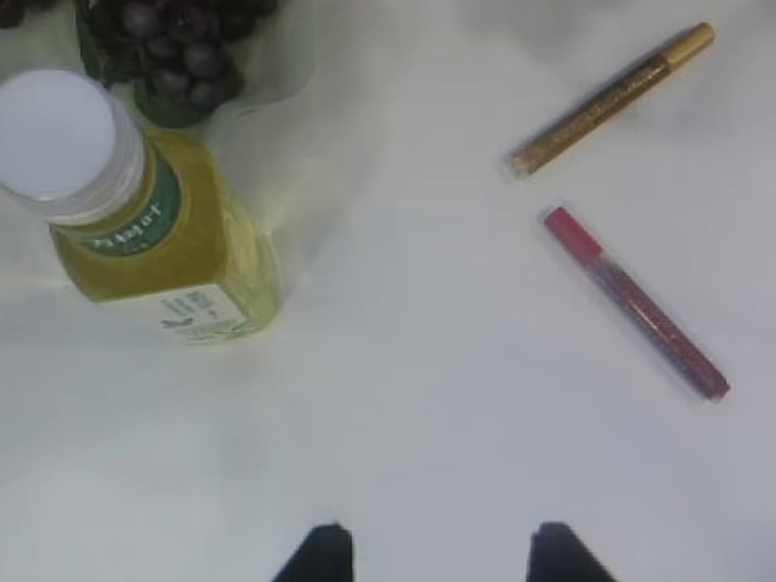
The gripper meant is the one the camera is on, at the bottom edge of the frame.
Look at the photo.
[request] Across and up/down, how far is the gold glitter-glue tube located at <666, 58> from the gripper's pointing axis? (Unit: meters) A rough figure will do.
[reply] right by 0.12, up by 0.07
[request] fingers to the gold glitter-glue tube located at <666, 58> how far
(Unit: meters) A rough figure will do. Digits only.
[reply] 0.39
